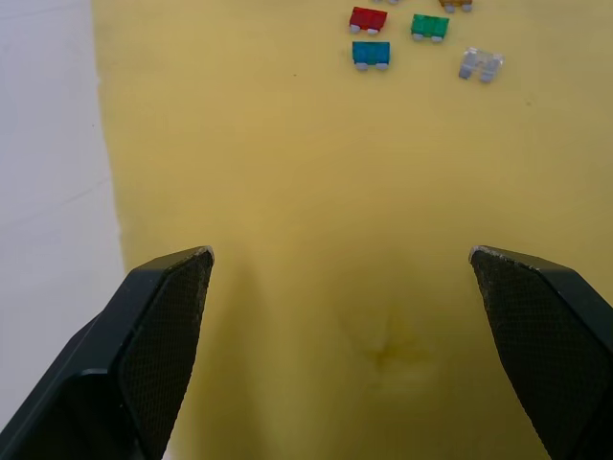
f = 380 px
Range to pixel (124, 301)? Tell me briefly. -> It's roughly 65 mm from the lens.
So which is further, pixel (395, 16) or pixel (393, 302)? Tell me briefly. -> Pixel (395, 16) is further.
Camera distance of pixel (510, 304)? Tell me briefly. -> Depth: 83 mm.
